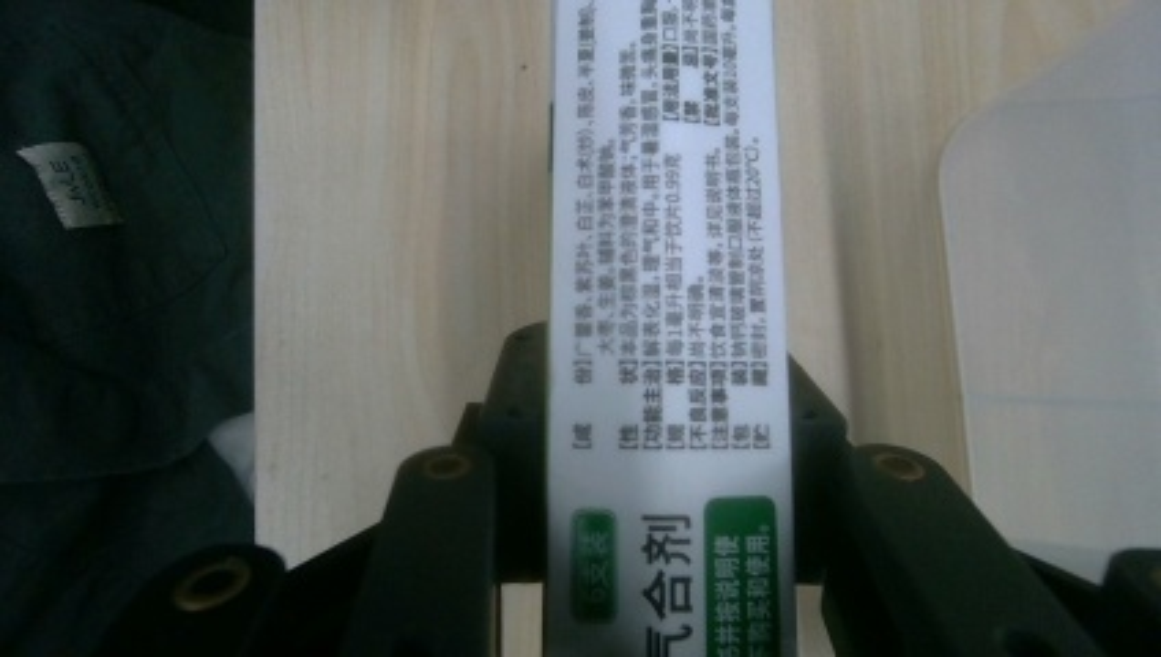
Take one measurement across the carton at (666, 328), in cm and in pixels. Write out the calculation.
Actual size ≈ 3.0 cm
Edges: (549, 328), (787, 328)
Size in the image = 787 − 549 = 238 px
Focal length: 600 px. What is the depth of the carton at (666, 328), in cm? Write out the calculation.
Depth = focal length × actual size / size in the image = 600 × 3.0 / 238 = 7.6 cm
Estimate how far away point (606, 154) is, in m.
0.076
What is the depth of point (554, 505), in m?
0.070
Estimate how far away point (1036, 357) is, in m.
0.188
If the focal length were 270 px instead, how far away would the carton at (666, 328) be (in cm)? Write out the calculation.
Depth = focal length × actual size / size in the image = 270 × 3.0 / 238 = 3.4 cm
